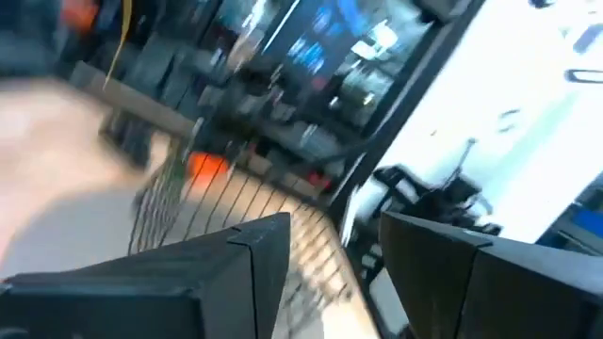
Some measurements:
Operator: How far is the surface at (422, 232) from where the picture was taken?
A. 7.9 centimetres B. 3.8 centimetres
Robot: A
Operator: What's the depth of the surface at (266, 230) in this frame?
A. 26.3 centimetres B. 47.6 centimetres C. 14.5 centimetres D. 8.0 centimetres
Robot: D
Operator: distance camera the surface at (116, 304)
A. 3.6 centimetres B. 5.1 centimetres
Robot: A
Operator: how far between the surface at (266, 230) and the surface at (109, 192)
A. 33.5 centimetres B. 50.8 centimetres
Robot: B
